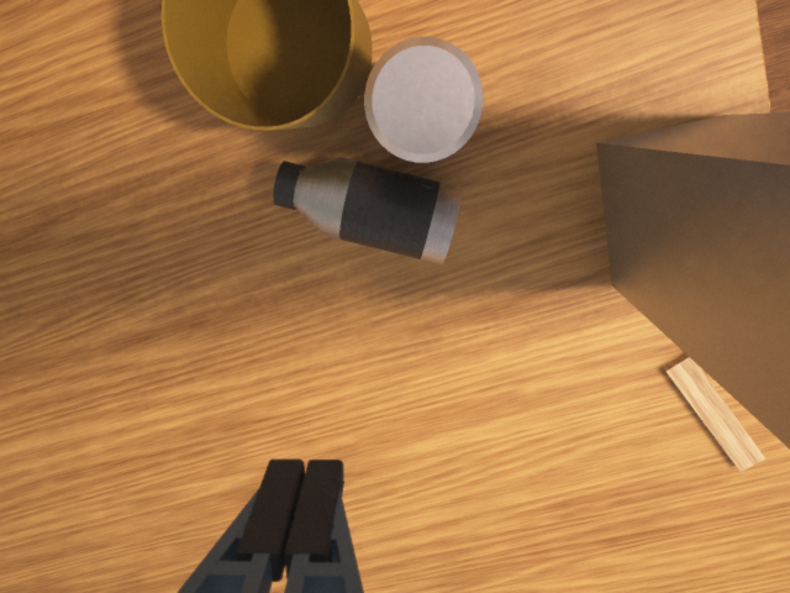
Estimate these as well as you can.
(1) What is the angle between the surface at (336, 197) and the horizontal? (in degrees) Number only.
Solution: 10
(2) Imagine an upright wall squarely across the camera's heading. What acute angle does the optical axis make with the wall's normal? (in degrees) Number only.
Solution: 72
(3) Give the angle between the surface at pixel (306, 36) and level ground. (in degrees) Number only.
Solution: 0
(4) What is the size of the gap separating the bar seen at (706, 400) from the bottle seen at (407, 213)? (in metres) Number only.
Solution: 0.19
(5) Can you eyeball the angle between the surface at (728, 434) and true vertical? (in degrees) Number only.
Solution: 90
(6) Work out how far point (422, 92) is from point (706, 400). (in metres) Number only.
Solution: 0.32
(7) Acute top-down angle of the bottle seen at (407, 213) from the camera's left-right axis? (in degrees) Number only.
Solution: 13
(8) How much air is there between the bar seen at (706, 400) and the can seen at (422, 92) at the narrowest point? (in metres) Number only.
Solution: 0.23
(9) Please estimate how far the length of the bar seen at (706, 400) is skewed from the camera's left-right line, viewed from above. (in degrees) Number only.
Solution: 51
